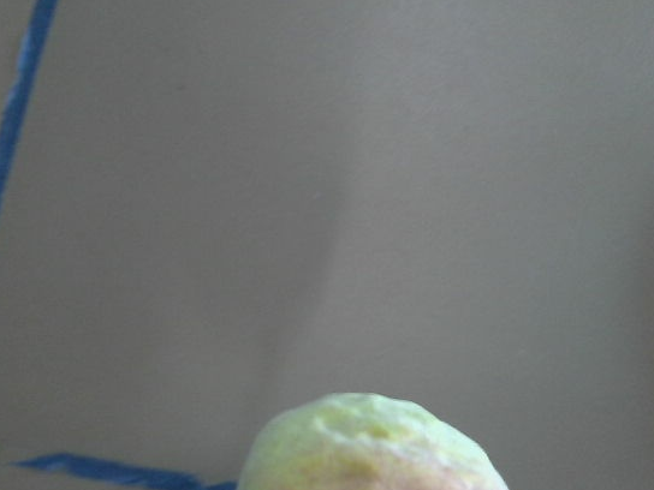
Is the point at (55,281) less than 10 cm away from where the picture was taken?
no

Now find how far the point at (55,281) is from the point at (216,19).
roughly 15.5 cm

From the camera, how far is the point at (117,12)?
roughly 27.9 cm

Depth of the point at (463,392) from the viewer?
roughly 29.3 cm

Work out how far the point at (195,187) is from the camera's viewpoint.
roughly 28.0 cm

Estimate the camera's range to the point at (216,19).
roughly 28.6 cm

